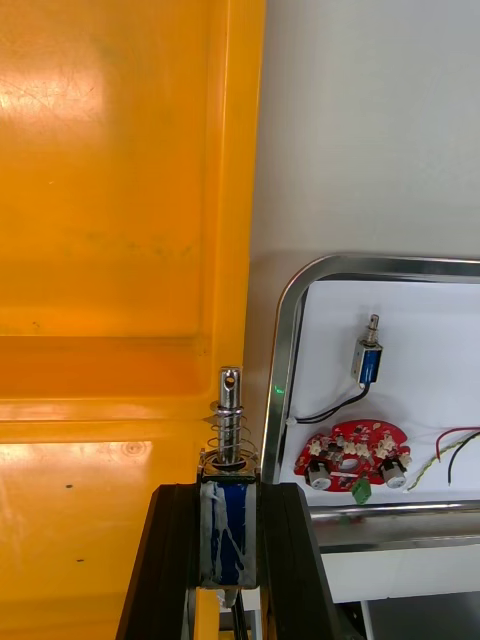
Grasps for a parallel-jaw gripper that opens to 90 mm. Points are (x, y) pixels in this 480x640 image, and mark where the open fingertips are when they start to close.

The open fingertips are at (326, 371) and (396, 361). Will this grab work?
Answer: Yes

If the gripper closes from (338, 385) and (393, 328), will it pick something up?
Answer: Yes

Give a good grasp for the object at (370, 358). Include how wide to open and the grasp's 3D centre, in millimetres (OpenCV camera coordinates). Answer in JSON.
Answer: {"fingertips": [[339, 357], [386, 357]], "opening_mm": 37, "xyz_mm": [98, 35, 291]}

